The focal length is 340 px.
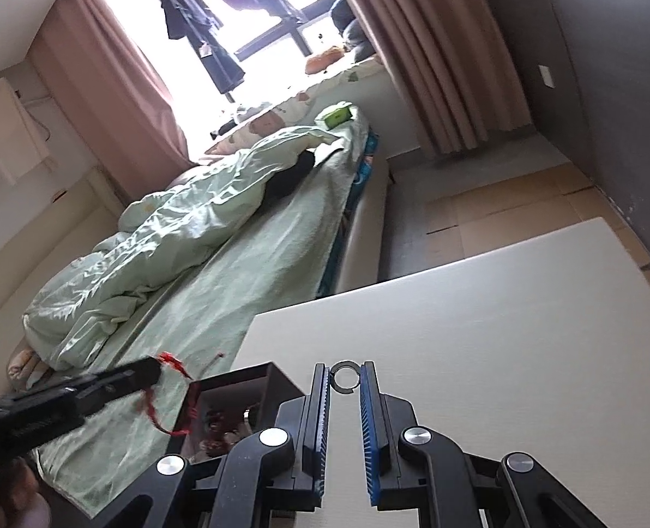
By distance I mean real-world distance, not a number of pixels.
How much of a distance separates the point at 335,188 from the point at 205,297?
469 millimetres

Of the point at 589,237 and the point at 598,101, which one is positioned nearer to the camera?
the point at 589,237

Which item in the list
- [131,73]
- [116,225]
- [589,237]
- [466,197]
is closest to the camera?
[589,237]

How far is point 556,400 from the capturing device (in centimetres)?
16.6

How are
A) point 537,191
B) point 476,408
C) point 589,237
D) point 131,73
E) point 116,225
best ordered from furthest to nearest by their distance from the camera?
point 116,225 → point 131,73 → point 537,191 → point 589,237 → point 476,408

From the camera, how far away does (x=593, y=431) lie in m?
0.134

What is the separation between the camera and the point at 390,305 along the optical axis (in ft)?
1.088

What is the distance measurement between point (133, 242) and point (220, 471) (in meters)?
1.331

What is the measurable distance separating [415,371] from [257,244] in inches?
19.41

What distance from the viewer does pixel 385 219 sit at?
147.1 centimetres

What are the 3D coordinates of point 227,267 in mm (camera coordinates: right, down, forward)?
(-200, 4, 670)

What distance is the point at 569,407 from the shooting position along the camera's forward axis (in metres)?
0.157

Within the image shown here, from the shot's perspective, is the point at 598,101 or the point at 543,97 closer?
the point at 598,101

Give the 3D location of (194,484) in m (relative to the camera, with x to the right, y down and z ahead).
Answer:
(-0.032, 0.052, 0.063)

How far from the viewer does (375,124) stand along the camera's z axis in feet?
5.483

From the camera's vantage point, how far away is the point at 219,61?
6.327 feet

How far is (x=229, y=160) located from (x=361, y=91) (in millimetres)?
772

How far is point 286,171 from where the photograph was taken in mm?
855

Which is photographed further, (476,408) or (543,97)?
(543,97)

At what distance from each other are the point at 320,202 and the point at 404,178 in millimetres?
1079

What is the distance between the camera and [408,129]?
164.4 centimetres

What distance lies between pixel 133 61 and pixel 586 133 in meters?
2.302

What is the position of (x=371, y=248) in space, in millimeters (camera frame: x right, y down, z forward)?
(141, -48, 1016)
